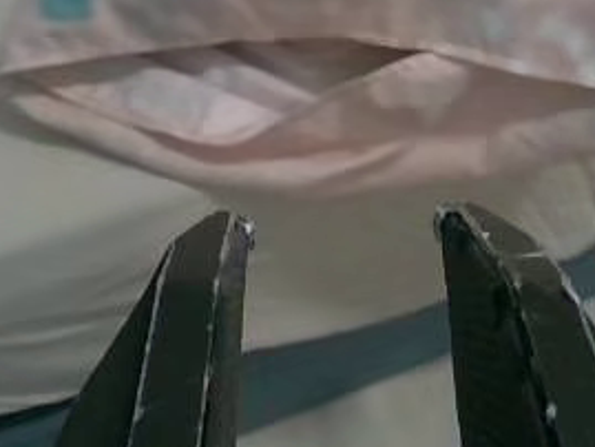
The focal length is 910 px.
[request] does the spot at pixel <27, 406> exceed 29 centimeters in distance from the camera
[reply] yes
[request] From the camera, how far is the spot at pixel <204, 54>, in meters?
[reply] 0.545 meters
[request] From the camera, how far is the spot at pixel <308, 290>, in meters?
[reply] 0.650 meters
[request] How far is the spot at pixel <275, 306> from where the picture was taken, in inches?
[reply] 25.6 inches
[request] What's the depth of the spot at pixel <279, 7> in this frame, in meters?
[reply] 0.504 meters
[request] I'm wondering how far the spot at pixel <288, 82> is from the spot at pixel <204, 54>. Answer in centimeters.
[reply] 5.8 centimeters
